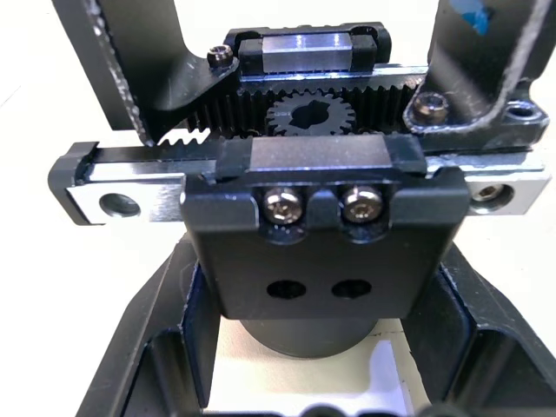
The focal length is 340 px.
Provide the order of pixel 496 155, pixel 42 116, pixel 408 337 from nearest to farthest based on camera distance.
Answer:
pixel 496 155 < pixel 408 337 < pixel 42 116

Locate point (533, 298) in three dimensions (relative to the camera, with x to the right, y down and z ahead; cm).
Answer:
(7.8, 2.8, 10.3)

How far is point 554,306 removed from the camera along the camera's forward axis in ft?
0.330

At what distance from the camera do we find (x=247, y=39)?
0.246ft

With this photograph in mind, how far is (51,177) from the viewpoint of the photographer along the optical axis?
0.056m

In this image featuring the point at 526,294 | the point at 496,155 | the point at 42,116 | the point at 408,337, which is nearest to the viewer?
the point at 496,155

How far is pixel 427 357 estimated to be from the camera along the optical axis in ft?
0.223

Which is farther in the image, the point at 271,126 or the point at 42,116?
the point at 42,116

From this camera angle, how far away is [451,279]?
0.208 feet

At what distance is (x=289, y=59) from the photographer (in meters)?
0.070

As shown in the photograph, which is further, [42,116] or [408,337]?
[42,116]

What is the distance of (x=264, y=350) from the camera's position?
0.098m

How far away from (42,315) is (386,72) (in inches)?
4.85

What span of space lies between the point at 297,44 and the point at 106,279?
0.096 metres

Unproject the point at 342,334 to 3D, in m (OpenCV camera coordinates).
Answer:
(0.016, 0.031, 0.082)

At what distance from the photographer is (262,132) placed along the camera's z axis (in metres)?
0.075

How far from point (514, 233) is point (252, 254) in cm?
10.9

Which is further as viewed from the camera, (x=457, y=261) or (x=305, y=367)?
(x=305, y=367)

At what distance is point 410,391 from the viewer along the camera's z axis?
89mm

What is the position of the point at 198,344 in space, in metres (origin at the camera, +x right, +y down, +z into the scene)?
(-0.015, 0.025, 0.063)

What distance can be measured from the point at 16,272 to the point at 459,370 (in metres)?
0.140

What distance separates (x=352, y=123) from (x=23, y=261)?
128mm
